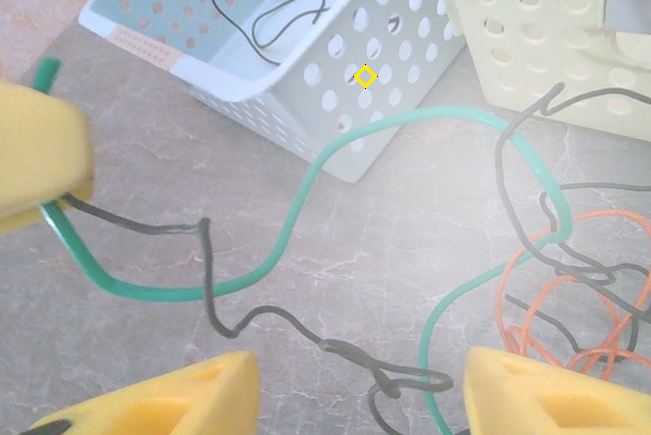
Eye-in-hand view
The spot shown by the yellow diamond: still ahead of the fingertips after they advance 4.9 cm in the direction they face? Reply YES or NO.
YES
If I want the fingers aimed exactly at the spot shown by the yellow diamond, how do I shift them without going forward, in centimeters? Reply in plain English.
Needs 0.3 cm right and 4.1 cm up to point at the spot shown by the yellow diamond.
